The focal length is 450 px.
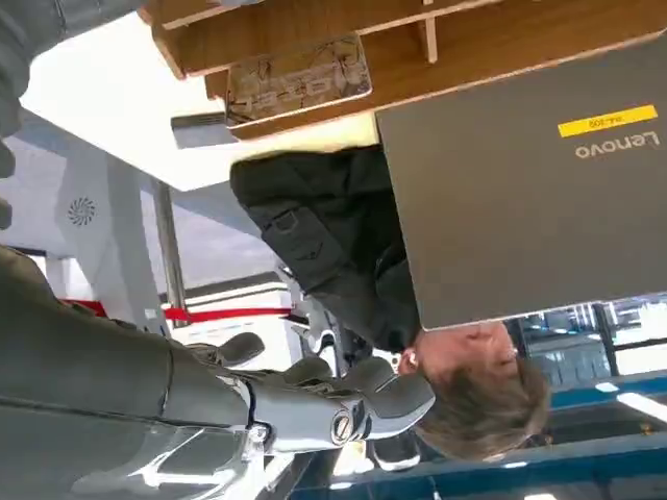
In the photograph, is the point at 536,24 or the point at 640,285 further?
the point at 640,285

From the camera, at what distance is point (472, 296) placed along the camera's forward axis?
353 mm

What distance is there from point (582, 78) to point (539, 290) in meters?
0.20

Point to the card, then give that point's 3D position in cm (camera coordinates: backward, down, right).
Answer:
(296, 78), at (-17.2, -6.6, -1.4)

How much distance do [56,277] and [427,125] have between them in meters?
3.12

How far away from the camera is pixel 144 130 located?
467mm

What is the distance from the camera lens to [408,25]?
0.21m

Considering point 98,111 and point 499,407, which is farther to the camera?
point 499,407

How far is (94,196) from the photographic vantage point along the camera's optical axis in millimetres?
1302

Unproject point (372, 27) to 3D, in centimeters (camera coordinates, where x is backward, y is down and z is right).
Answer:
(-17.7, -8.7, 1.5)

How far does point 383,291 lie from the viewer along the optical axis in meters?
0.64

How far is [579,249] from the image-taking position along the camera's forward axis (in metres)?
0.35

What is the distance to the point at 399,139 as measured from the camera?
0.40 metres

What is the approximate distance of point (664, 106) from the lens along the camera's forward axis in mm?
383

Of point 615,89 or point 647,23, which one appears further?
point 615,89

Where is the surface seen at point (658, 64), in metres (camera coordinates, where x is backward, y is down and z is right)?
(-0.395, -0.160, 0.278)

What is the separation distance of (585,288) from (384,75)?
241 mm

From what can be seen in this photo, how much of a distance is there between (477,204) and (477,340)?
13.07 inches
